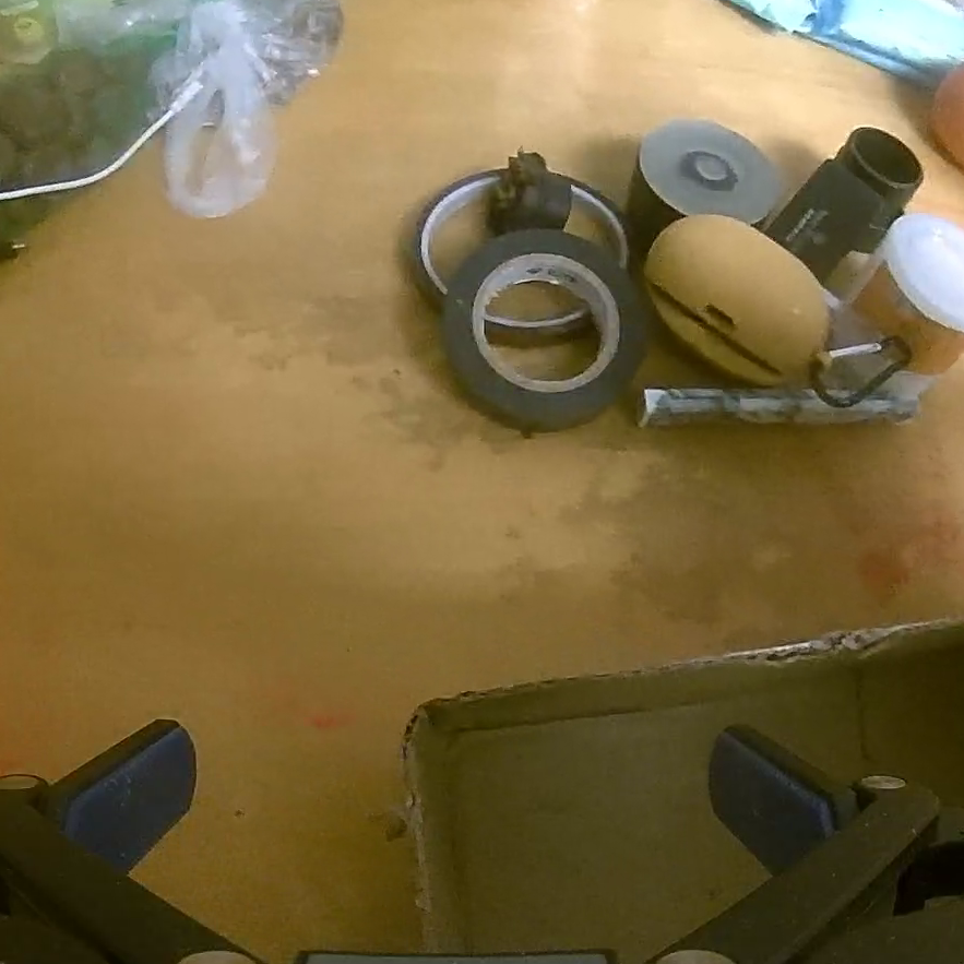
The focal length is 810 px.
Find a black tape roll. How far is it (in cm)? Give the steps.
Pixel: (555, 258)
Edge pixels: (469, 256), (614, 400)
Size in the image = sqrt((614 - 469)**2 + (400 - 256)**2) = 204 px
Actual size ~ 7.3 cm
Distance = focal length * actual size / size in the image = 810 * 7.3 / 204 = 29.0 cm
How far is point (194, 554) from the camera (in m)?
0.272
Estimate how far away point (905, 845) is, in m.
0.076
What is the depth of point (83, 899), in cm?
6.9
